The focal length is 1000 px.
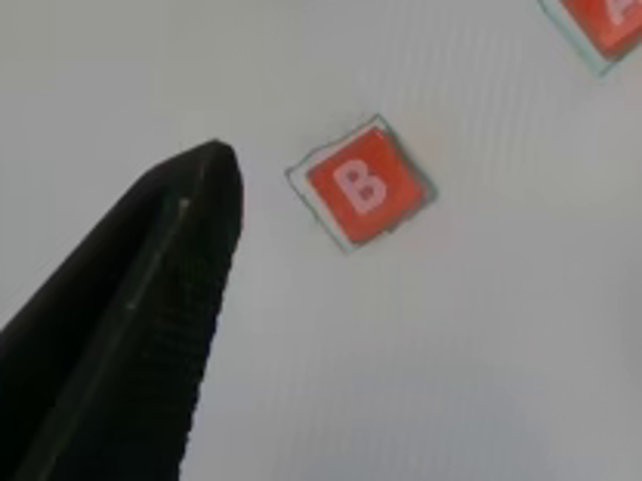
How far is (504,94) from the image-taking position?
35.1cm

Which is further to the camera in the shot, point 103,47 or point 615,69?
point 103,47

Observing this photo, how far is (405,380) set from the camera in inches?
14.01

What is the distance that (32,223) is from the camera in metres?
0.378

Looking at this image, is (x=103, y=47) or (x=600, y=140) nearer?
(x=600, y=140)

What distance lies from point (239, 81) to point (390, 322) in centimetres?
10.1

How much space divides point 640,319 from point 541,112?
0.269 ft

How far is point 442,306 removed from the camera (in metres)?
0.354

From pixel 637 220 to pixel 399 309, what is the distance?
0.090 metres

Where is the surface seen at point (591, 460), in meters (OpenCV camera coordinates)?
(0.096, 0.079, 0.344)

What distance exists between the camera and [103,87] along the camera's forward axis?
374 millimetres

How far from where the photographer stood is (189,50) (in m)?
0.369

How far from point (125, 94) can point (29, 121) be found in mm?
35

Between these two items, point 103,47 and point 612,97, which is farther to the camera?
point 103,47

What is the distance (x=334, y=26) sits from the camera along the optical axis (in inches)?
14.20

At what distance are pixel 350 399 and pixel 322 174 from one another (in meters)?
0.080

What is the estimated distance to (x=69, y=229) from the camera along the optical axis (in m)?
0.376

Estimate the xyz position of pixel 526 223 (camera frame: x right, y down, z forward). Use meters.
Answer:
(0.073, -0.006, 0.349)

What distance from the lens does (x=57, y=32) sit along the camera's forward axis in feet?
1.238

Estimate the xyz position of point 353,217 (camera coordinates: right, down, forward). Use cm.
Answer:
(1.2, -0.8, 34.5)

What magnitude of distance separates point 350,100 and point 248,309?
0.082 m
